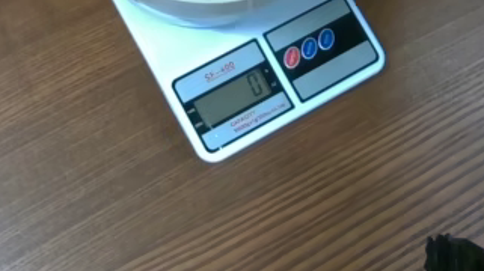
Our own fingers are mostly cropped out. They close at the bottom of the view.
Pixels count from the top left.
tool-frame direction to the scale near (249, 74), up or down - Down.
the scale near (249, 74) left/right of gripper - Right.
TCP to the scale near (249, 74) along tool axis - 23.3 centimetres.
